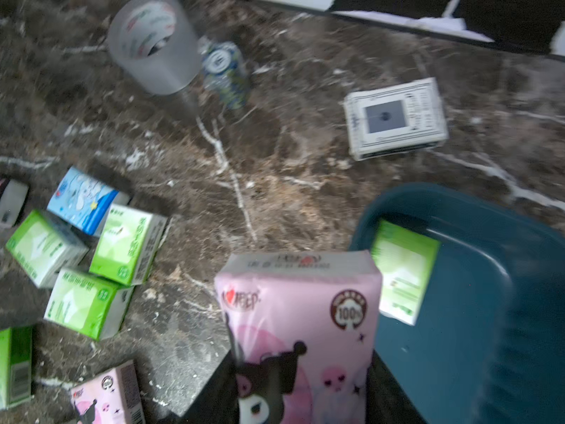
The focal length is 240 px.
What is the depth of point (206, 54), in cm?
25.6
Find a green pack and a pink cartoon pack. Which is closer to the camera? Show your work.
Green pack: pixel (403, 271), depth ≈ 20.4 cm
Pink cartoon pack: pixel (298, 330), depth ≈ 7.1 cm
Depths: 7.1 < 20.4
Closer: pink cartoon pack
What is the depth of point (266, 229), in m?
0.266
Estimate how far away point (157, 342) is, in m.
0.260
